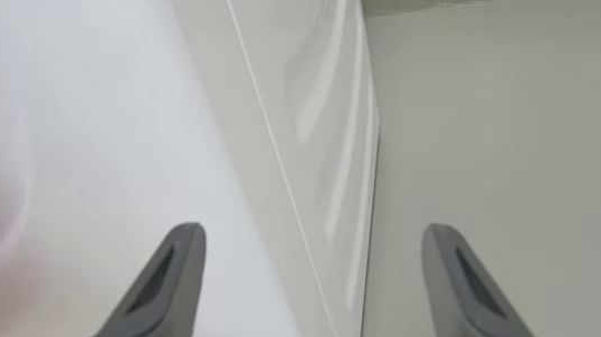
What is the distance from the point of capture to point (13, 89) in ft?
0.713

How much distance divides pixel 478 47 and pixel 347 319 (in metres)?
0.519

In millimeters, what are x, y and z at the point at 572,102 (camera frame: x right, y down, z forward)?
(337, -82, 676)

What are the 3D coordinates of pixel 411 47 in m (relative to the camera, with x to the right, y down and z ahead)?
(0.173, -0.187, 0.844)

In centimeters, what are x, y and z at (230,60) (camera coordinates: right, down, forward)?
(-2.9, -4.5, 22.7)

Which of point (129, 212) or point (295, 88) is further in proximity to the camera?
point (295, 88)

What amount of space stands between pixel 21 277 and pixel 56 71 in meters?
0.160

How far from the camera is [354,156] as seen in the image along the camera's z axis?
0.507m

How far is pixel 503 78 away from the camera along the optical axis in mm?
740

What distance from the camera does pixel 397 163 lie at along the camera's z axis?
0.666 m

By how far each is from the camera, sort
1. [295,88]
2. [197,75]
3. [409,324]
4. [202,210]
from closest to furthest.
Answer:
[197,75], [202,210], [295,88], [409,324]

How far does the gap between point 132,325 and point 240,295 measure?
0.705ft

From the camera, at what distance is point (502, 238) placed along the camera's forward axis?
1.818 ft

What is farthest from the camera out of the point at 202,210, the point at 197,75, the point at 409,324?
the point at 409,324

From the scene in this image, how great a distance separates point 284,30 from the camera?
30.0cm

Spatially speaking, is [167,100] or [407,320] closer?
[167,100]

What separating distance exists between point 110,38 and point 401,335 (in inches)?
15.86

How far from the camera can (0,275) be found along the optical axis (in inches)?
12.31

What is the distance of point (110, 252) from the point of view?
0.279 m

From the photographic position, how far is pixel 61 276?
302 mm

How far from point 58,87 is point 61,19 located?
0.032 meters

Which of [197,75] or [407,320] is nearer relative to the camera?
[197,75]
